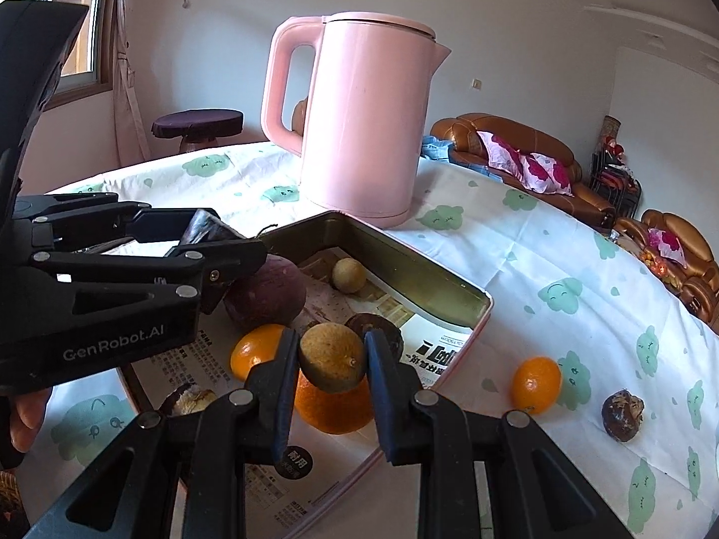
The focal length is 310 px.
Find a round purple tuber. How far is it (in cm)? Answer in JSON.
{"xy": [269, 298], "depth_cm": 16.7}
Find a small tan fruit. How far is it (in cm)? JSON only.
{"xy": [349, 275], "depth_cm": 22.4}
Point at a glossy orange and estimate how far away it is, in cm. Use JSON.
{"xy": [334, 408], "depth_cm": 12.4}
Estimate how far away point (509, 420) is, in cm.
6.2
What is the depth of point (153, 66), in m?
1.705
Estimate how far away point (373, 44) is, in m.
0.234
